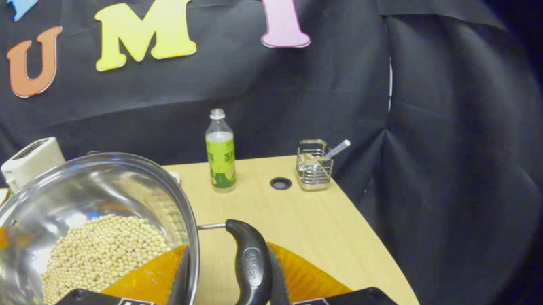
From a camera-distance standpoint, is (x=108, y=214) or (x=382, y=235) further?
(x=382, y=235)

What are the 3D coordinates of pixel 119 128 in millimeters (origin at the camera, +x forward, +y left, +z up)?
(613, 512, 105)

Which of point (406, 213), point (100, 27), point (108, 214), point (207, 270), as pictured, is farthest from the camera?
point (406, 213)

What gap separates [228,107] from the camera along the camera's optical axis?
27.73 inches

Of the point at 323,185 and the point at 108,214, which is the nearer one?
the point at 108,214

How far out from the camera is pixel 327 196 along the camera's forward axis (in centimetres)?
50.6

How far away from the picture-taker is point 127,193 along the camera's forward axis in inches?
7.58

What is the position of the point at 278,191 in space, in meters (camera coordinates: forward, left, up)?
(0.522, -0.020, -0.105)

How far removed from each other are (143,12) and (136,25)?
0.062 m

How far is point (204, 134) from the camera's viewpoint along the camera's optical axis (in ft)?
2.358

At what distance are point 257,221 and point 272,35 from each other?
63.6cm

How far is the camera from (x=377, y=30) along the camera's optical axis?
673 millimetres

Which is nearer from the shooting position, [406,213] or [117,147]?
[117,147]

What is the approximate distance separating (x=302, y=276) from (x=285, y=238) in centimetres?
30.5

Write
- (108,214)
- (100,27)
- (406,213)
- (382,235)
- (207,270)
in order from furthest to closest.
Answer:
(382,235), (406,213), (100,27), (207,270), (108,214)

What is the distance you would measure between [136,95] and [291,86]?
53.1 cm

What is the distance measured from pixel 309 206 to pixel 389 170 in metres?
0.560

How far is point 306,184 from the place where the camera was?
52.1 centimetres

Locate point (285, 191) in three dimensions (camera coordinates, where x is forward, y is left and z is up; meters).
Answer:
(0.524, -0.035, -0.106)

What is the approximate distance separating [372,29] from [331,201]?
29.83 inches

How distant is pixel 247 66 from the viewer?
26.12 inches

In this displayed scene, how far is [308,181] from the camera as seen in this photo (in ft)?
1.697

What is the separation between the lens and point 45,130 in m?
0.480
